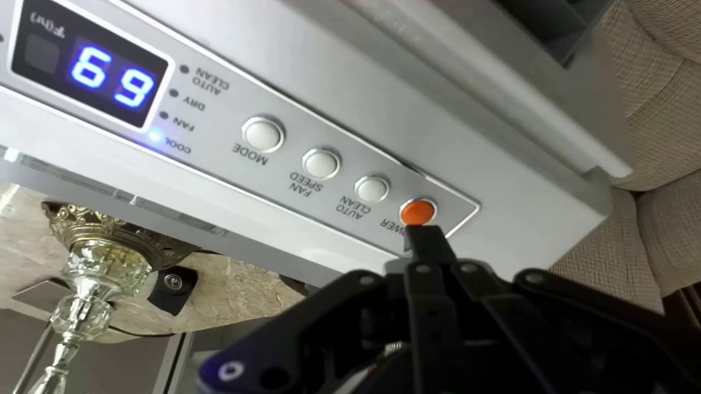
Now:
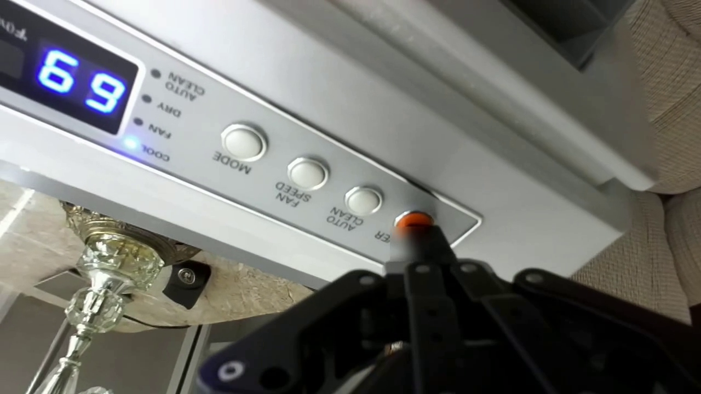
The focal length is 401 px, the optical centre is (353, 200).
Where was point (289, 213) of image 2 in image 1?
[301, 202]
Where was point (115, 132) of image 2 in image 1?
[140, 126]
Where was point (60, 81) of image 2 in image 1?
[92, 76]
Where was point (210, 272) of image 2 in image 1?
[196, 277]
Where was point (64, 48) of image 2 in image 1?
[99, 46]
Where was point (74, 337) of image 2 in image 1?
[60, 345]
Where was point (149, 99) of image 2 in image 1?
[176, 94]
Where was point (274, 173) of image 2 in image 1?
[289, 164]
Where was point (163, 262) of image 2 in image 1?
[150, 268]
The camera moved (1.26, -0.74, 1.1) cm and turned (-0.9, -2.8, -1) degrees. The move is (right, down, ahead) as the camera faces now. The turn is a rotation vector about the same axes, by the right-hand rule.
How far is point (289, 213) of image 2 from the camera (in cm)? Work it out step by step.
Match in image 1: (301, 202)
Lens distortion: small
Without the rotation = (301, 202) rotated by (0.9, 2.8, 1) degrees = (321, 195)
Shift in x = 321 - 289 = 32 px
Pixels from centre = 321 - 353 = -32 px
Depth = (focal length * move right - pixels from centre * move ahead) / shift = (401 * 1.26 - (-32) * 1.1) / 32 = (505.26 - (-35.2)) / 32 = 540.46 / 32 = 16.9 cm
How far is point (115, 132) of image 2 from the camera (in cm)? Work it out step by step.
Match in image 1: (140, 126)
Lens distortion: small
Without the rotation = (140, 126) rotated by (0.9, 2.8, 1) degrees = (165, 118)
Shift in x = 165 - 115 = 50 px
Pixels from centre = 165 - 353 = -188 px
Depth = (focal length * move right - pixels from centre * move ahead) / shift = (401 * 1.26 - (-188) * 1.1) / 50 = (505.26 - (-206.8)) / 50 = 712.06 / 50 = 14.2 cm
